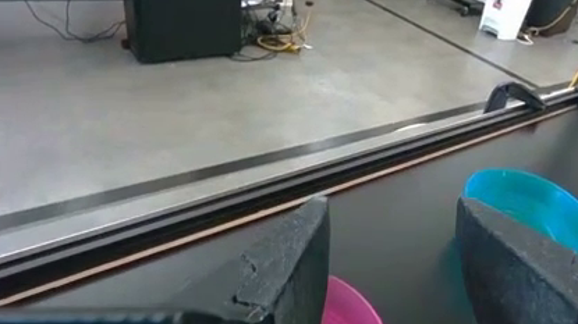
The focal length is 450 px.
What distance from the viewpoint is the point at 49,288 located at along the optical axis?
13.89 inches

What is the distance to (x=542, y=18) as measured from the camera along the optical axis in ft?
13.502

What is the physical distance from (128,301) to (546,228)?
0.377m

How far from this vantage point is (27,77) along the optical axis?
8.166 feet

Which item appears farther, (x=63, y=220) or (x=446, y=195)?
(x=63, y=220)

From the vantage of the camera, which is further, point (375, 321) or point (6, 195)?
point (6, 195)

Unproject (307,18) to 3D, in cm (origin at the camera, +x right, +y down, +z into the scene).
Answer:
(16.0, -122.9, 382.2)

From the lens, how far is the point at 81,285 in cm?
35.5

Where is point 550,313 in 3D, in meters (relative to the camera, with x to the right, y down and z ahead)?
(0.038, 0.022, 0.061)

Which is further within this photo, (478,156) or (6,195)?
(6,195)

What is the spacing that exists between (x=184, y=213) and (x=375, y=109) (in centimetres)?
229.7

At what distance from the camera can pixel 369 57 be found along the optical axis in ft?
10.633

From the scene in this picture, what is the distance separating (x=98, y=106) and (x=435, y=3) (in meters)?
3.777

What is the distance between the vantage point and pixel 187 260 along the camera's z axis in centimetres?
37.8

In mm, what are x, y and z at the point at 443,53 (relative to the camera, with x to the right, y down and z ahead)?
(1252, -880, 3486)

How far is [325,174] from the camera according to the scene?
464 millimetres

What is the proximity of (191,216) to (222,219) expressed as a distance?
0.027 m

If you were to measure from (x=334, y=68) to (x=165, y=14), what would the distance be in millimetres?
1098

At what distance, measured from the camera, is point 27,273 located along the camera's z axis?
1.145 feet

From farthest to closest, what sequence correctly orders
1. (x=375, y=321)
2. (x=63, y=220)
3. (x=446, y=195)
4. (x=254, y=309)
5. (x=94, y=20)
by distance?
1. (x=94, y=20)
2. (x=63, y=220)
3. (x=446, y=195)
4. (x=375, y=321)
5. (x=254, y=309)

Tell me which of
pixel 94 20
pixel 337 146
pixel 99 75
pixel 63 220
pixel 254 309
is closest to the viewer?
pixel 254 309

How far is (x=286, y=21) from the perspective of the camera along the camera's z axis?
3.645 m

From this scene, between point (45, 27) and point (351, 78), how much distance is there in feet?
6.503
